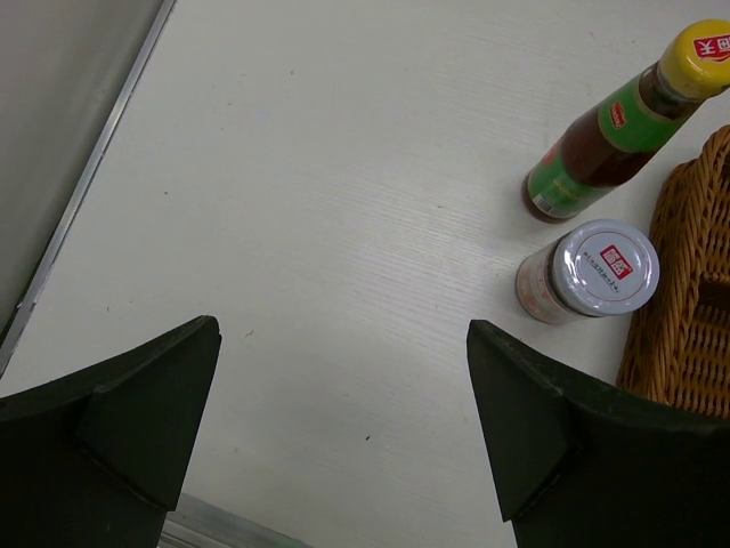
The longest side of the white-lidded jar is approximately 98 mm.
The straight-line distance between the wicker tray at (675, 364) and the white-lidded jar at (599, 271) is 92 mm.
